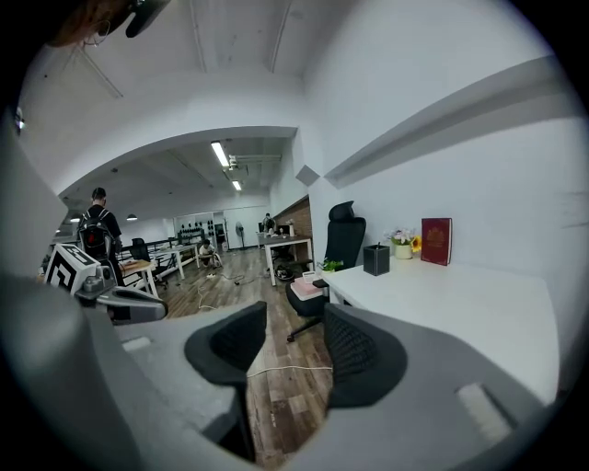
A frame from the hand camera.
* **measured distance point (223, 235) to point (336, 158) (feet):** 17.0
* **point (173, 176) range from camera (feet):** 12.4
* **point (195, 204) rearward offset from point (286, 130) (feet):** 10.9
* **distance camera to point (223, 235) (feet):** 16.8
